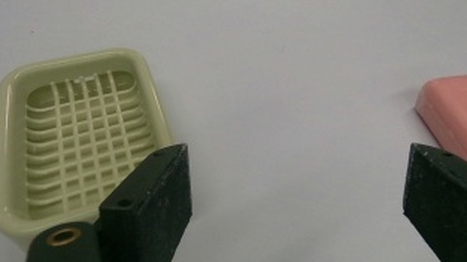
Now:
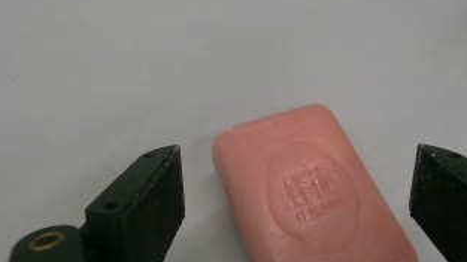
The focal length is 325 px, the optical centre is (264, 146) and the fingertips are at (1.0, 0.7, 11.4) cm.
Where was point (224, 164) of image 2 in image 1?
[435, 93]
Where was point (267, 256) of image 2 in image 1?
out of view
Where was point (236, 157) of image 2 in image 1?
[443, 90]
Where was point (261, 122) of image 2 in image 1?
[453, 77]
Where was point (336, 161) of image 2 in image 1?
out of view
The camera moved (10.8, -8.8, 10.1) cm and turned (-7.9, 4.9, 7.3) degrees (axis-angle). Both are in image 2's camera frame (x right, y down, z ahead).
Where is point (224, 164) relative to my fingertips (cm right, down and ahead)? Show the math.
Match in image 1: (435, 93)
Lens distortion: small
With the camera's turn undone = (435, 93) rotated by (7.9, -4.9, -7.3) degrees = (396, 29)
Shift in x = 396 - 224 = 172 px
Pixels from centre = 396 - 264 = 132 px
Depth = (focal length * move right - pixels from centre * move ahead) / shift = (325 * 10.8 - 132 * 10.1) / 172 = (3510 - 1333.2) / 172 = 2176.8 / 172 = 12.7 cm
Right of the camera = (x - centre x) * depth / focal length = (224 - 264) * 12.7 / 325 = -1.6 cm
Down from the camera = (y - centre y) * depth / focal length = (164 - 146) * 12.7 / 325 = 0.7 cm
From the fingertips = (right, down, depth) - fingertips = (-1.6, 0.7, 12.7) - (1.0, 0.7, 11.4) = (-2.6, 0.0, 1.3) cm
If I closed now, would that point be between the fingertips? maybe
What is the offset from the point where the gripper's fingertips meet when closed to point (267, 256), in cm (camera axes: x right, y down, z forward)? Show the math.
Match in image 1: out of view, so can't triangulate
Estimated depth ~ 10.7 cm
Right of the camera = (x - centre x) * depth / focal length = (267 - 264) * 10.7 / 325 = 0.1 cm
Down from the camera = (y - centre y) * depth / focal length = (256 - 146) * 10.7 / 325 = 3.6 cm
From the fingertips = (right, down, depth) - fingertips = (0.1, 3.6, 10.7) - (1.0, 0.7, 11.4) = (-0.9, 2.9, -0.7) cm
If I closed now, would that point be between the fingertips? no
